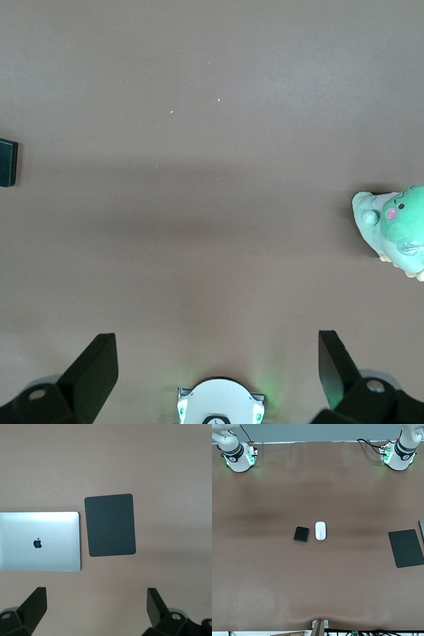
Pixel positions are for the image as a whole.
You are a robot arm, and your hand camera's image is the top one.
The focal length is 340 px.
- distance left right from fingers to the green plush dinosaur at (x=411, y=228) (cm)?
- Close to 23.7 cm right.
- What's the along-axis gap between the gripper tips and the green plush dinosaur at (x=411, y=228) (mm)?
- About 282 mm, forward only.
